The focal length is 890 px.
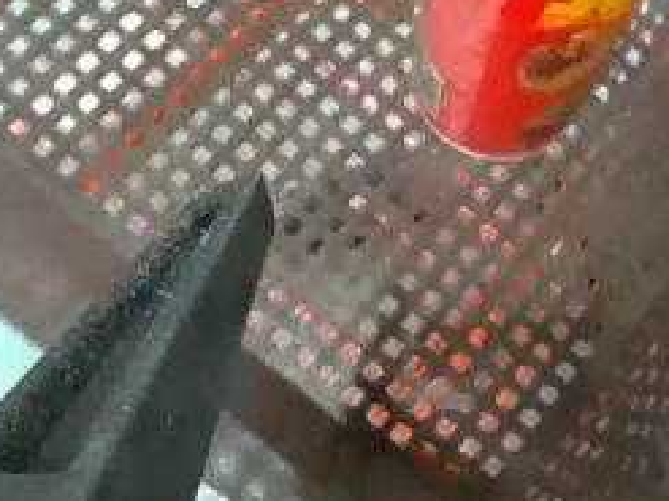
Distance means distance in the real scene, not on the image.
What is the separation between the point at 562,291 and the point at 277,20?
150 mm

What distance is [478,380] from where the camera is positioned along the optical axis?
32.4 cm

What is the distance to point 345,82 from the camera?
347 millimetres

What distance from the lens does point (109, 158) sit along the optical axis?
1.129 ft

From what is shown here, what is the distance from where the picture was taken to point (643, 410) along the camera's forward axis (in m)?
0.27

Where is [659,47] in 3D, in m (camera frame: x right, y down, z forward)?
(0.134, -0.085, 0.349)

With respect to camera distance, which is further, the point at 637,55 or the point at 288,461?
the point at 637,55

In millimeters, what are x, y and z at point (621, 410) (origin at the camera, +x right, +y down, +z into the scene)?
(97, 55, 289)

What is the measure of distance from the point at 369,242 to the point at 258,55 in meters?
0.08

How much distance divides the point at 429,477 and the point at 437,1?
162 mm

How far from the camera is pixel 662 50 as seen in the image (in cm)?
34.9

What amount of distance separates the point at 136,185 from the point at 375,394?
11.4cm

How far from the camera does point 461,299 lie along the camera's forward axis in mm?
331

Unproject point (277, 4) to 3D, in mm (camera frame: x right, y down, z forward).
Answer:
(-20, -94, 352)

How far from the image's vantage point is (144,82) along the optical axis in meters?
0.35

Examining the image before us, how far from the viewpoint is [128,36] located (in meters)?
0.35

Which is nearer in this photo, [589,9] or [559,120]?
[589,9]

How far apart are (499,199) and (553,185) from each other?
0.02 meters

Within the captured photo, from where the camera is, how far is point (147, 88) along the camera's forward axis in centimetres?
34.8

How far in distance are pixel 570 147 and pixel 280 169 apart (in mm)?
112

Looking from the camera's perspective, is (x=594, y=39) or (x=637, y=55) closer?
(x=594, y=39)
